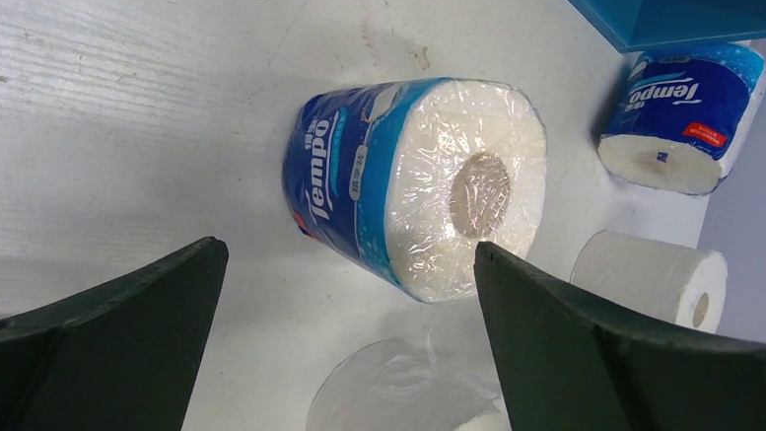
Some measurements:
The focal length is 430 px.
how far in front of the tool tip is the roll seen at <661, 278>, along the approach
11.3 cm
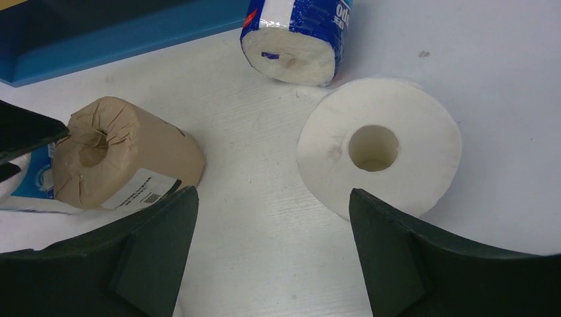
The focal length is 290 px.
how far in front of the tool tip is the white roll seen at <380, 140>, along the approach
7.3 cm
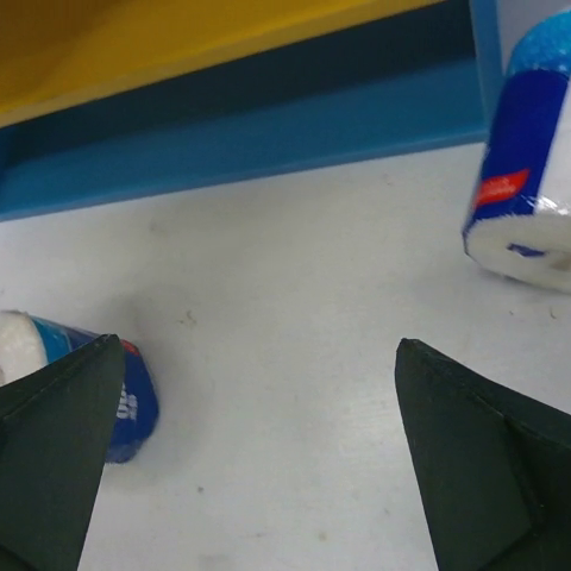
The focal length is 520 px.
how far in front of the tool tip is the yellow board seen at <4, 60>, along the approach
29.2 cm
